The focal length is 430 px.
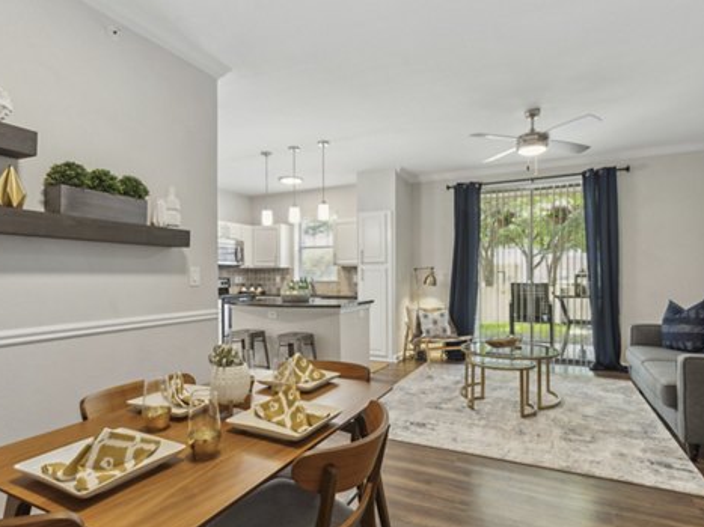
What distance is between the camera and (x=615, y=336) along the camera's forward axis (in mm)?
5584

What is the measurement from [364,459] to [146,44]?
267cm

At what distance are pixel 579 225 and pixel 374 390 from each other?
513cm

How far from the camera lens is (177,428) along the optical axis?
141 centimetres

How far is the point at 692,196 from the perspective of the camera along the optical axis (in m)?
5.40

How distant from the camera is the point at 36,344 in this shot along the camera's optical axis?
1978 millimetres

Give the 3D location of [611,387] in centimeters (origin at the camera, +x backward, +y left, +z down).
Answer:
(-472, -276, 133)

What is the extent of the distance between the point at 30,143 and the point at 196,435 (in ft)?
5.18

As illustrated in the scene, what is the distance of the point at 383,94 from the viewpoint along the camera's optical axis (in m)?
3.70

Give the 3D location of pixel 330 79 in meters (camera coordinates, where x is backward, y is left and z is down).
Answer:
(-3.39, 0.17, -1.42)

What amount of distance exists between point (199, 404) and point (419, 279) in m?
5.49

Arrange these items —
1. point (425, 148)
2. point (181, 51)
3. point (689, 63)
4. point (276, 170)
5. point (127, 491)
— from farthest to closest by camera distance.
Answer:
point (276, 170)
point (425, 148)
point (689, 63)
point (181, 51)
point (127, 491)

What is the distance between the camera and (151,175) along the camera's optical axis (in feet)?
8.60

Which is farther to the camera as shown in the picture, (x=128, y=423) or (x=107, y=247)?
(x=107, y=247)

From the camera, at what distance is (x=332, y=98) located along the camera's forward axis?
3.76 metres

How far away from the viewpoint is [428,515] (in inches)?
89.1

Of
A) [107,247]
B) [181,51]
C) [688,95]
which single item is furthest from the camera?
[688,95]

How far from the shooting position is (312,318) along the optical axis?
4641mm

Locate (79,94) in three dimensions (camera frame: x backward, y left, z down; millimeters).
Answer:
(-2228, 1420, -880)

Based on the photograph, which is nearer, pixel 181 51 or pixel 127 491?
pixel 127 491

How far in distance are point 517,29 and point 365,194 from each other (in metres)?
3.71

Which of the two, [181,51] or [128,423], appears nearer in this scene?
[128,423]

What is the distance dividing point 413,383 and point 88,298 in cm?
362
